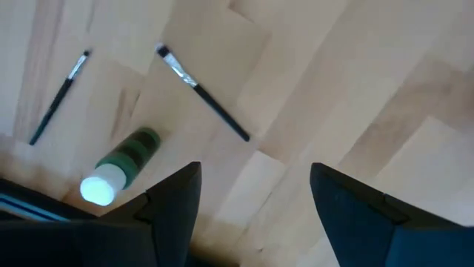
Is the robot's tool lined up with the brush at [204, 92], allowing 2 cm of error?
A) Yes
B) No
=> B
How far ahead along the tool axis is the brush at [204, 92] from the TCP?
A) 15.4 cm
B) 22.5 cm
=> A
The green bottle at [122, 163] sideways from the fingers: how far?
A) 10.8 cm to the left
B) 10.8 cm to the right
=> A
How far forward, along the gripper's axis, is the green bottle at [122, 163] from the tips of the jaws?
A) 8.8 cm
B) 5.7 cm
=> A
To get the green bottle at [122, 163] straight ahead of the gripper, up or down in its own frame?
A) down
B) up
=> A
